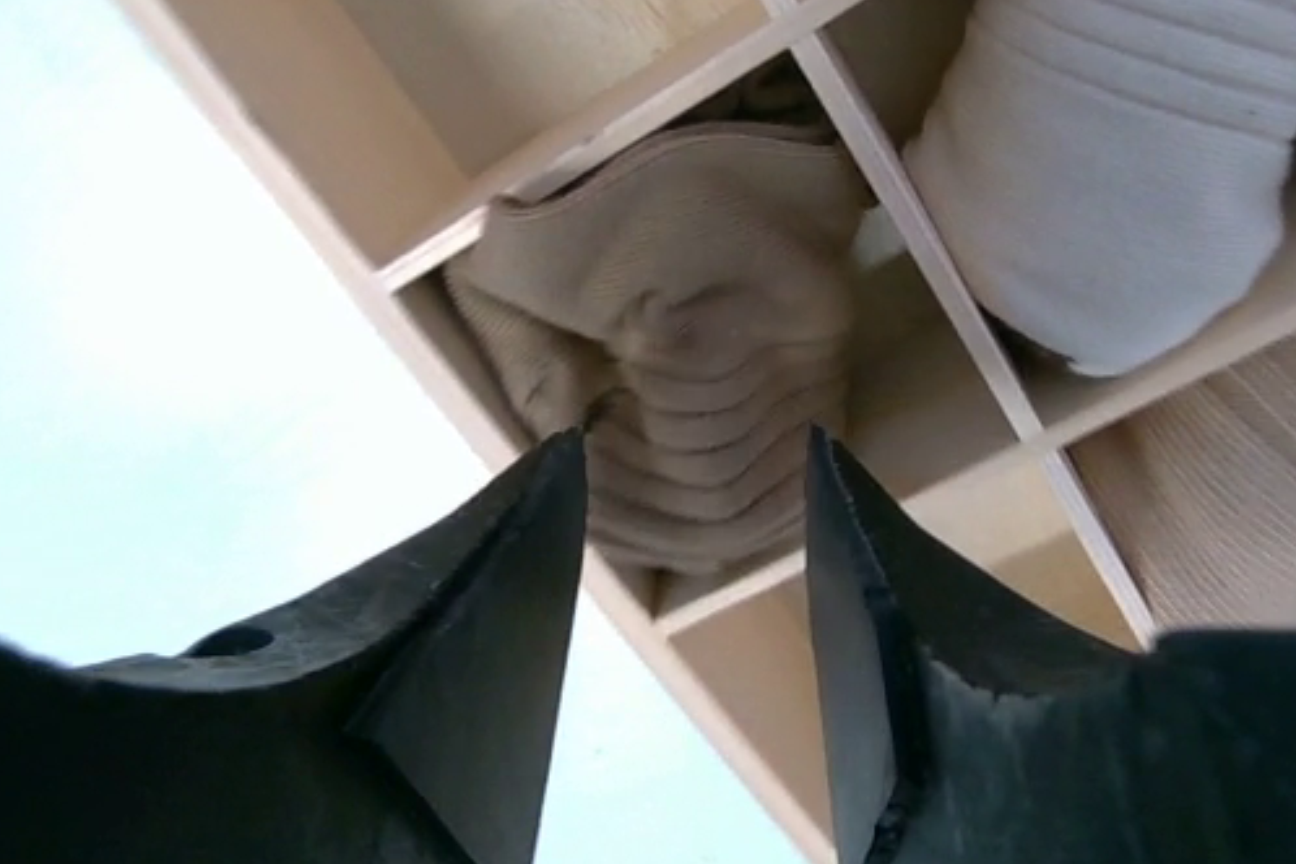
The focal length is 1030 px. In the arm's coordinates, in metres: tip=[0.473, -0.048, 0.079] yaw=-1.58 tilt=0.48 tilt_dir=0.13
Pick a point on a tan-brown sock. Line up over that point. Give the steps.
Tan-brown sock: pixel (657, 324)
Spot straight below the gripper: (703, 416)
Gap right in the image ≈ -0.007 m
Gap up in the image ≈ 0.016 m
Image right, in the arm's axes = (cos(yaw), sin(yaw)) = (cos(-1.58), sin(-1.58)) = (-0.009, -1.000)
Image up, in the arm's axes = (-sin(yaw), cos(yaw)) = (1.000, -0.009)
Move = gap right * image right + gap up * image up = -0.007 * (-0.009, -1.000) + 0.016 * (1.000, -0.009) = (0.016, 0.007) m
New position = tip + move = (0.473, -0.048) + (0.016, 0.007) = (0.489, -0.041) m
Distance to move = sqrt(0.016^2 + 0.007^2) = 0.017 m
Lined up before moving (within 0.02 m)? 0.017 < 0.02, so yes
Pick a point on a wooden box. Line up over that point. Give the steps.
Wooden box: pixel (191, 1)
Spot straight below the gripper: (703, 416)
Gap right in the image ≈ -0.074 m
Gap up in the image ≈ 0.063 m
Image right, in the arm's axes = (cos(yaw), sin(yaw)) = (cos(-1.58), sin(-1.58)) = (-0.009, -1.000)
Image up, in the arm's axes = (-sin(yaw), cos(yaw)) = (1.000, -0.009)
Move = gap right * image right + gap up * image up = -0.074 * (-0.009, -1.000) + 0.063 * (1.000, -0.009) = (0.064, 0.073) m
New position = tip + move = (0.473, -0.048) + (0.064, 0.073) = (0.537, 0.025) m
Distance to move = sqrt(0.064^2 + 0.073^2) = 0.097 m
Lined up before moving (within 0.02 m)? 0.097 >= 0.02, so no
